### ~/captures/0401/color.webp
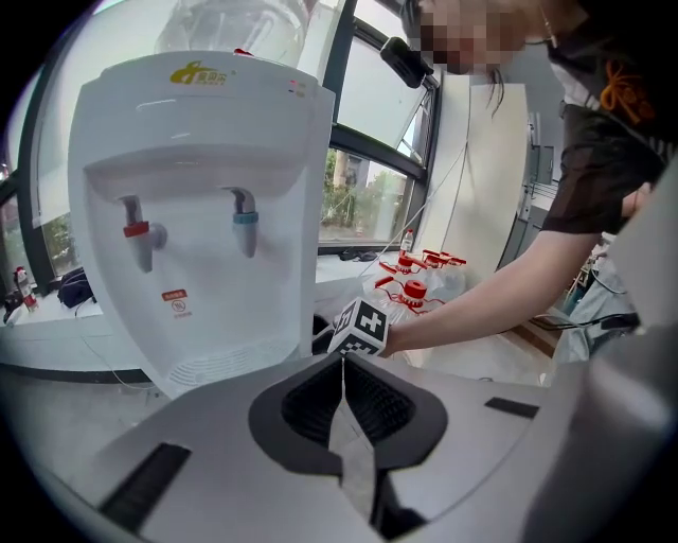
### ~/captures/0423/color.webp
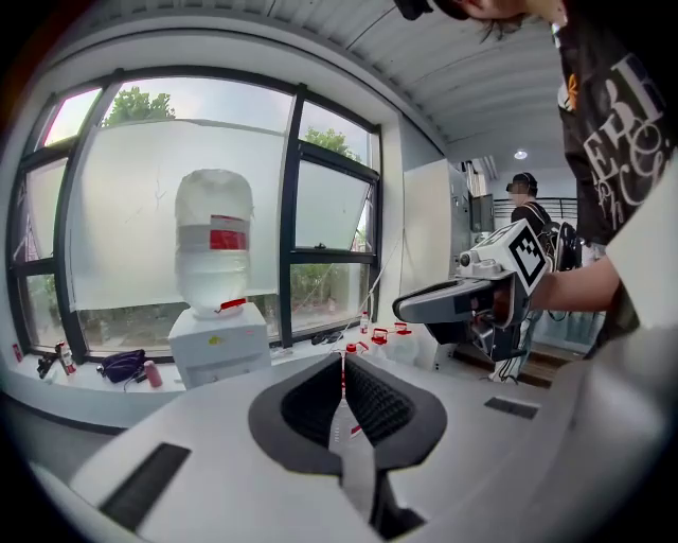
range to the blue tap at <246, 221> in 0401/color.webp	13.7 cm
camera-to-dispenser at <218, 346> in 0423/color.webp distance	38.3 cm
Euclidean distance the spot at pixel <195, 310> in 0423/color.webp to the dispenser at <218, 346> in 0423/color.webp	13.4 cm
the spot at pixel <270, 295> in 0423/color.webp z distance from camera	110.8 cm
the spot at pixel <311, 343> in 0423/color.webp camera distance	121.2 cm
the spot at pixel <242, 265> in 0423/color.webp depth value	48.6 cm
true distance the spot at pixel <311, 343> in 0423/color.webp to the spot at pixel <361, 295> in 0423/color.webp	72.8 cm
